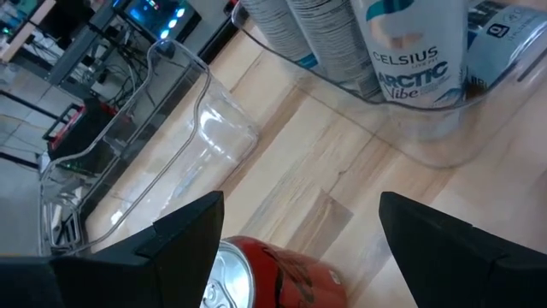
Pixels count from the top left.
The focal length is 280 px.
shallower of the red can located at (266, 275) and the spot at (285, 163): The red can located at (266, 275).
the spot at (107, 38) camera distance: 96.8 inches.
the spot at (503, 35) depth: 7.3 inches.
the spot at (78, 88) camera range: 102.0 inches.
